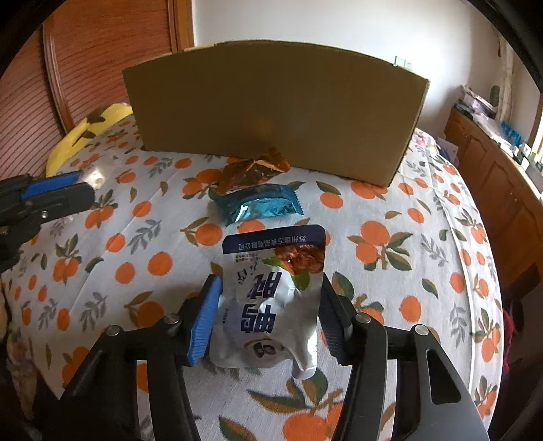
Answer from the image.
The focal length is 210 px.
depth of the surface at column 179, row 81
15.1 cm
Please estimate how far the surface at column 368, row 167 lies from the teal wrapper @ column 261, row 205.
11.2 cm
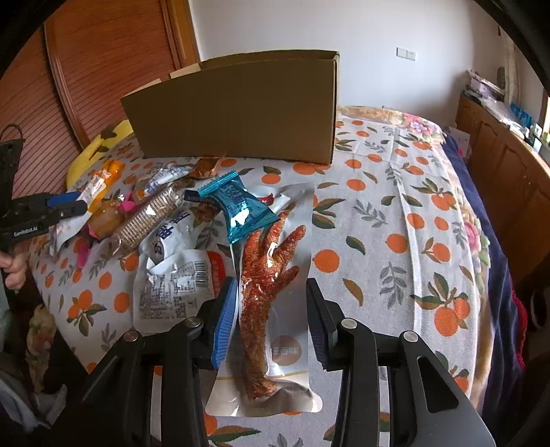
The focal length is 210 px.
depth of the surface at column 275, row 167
24.0 cm
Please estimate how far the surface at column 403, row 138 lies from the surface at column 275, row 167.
22.8 cm
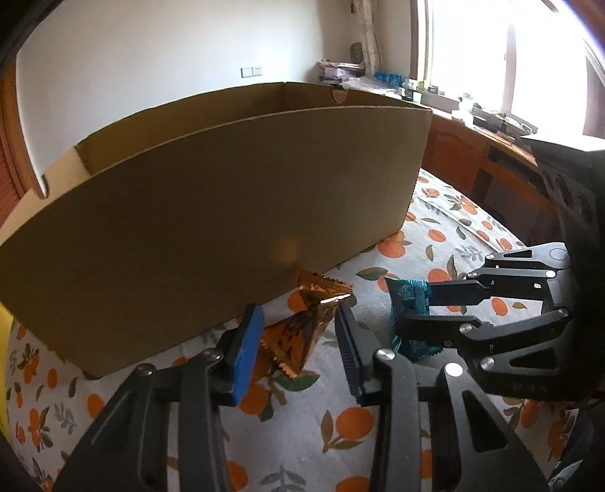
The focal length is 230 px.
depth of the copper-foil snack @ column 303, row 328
12.9 cm
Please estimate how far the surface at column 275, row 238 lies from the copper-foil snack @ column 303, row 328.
5.4 cm
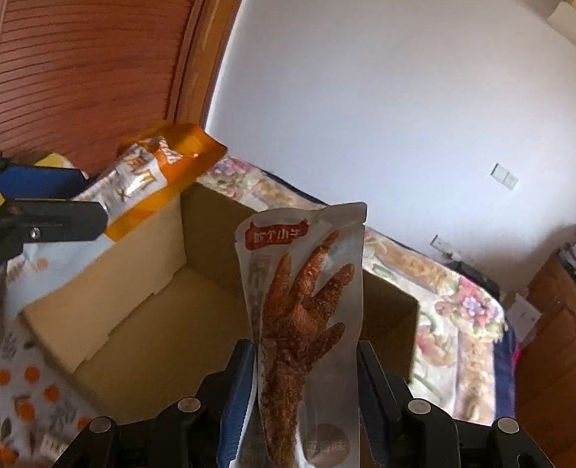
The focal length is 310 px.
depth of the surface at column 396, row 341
27.8 cm
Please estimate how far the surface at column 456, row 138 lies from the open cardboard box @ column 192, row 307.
169.2 cm
